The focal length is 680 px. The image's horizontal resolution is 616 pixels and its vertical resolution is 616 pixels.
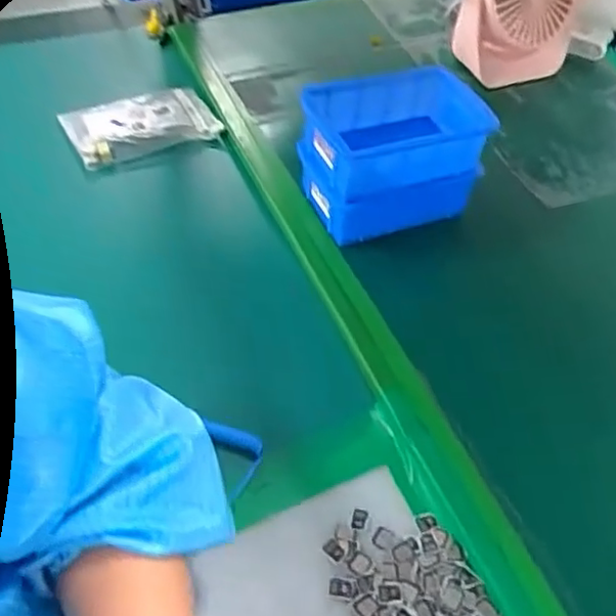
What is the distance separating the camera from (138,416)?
1.180ft

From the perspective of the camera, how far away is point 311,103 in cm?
55.0

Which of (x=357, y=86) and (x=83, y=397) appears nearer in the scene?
(x=83, y=397)

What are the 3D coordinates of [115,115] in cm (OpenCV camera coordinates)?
(-18.7, -18.7, 66.2)

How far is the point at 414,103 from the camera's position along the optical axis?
58.5 cm

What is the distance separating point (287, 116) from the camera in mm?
658

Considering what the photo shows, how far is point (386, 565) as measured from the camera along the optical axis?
43.2 cm

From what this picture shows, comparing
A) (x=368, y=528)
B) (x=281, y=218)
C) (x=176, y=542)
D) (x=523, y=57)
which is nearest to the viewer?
(x=176, y=542)

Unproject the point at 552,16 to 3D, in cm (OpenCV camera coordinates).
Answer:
(25.0, -29.8, 70.2)

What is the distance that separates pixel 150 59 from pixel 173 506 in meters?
0.581

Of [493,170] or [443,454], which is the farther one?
[493,170]

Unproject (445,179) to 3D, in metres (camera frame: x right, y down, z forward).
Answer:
(0.114, -0.107, 0.569)

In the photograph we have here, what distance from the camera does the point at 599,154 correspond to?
685mm

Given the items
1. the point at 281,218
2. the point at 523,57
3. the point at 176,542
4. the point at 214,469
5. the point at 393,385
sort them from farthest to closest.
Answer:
the point at 523,57
the point at 281,218
the point at 393,385
the point at 214,469
the point at 176,542

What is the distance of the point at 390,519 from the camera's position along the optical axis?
451 millimetres

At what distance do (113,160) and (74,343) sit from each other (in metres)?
0.330

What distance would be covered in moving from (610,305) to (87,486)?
0.534 metres

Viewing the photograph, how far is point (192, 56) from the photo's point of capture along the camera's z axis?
0.758m

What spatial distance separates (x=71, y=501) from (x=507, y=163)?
1.725ft

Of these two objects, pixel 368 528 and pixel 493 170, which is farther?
pixel 493 170

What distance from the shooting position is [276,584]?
0.419 meters

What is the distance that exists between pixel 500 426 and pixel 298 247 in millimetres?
319

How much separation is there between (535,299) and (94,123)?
1.527 feet
